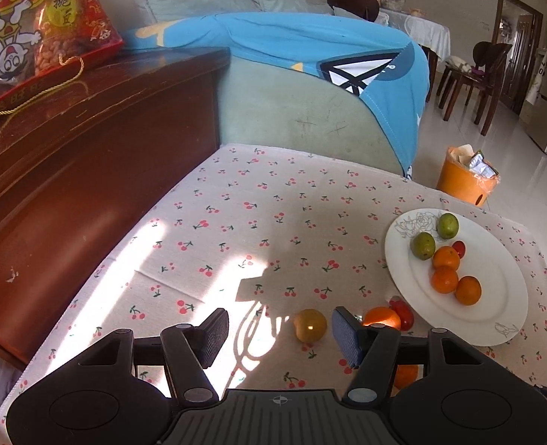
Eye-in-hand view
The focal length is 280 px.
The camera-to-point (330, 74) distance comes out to 343mm.
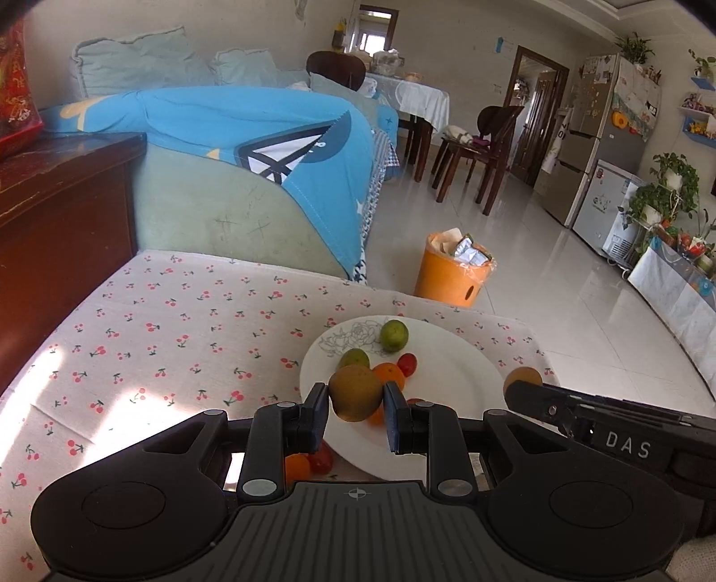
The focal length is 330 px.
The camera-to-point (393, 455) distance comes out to 240mm.
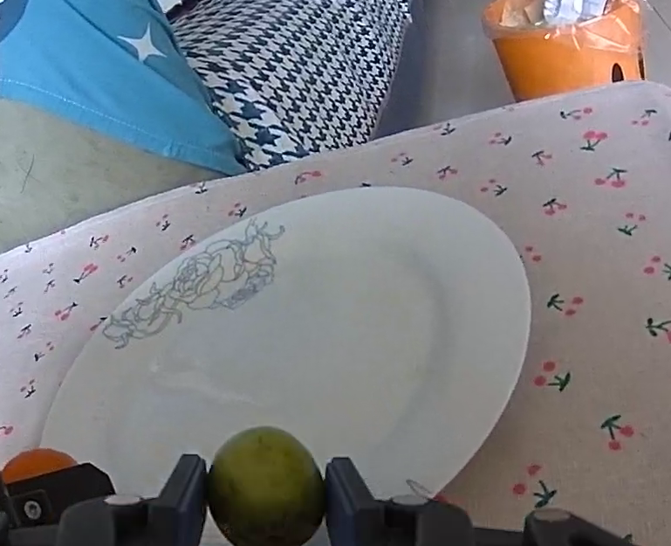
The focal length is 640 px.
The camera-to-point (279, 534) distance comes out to 125mm.
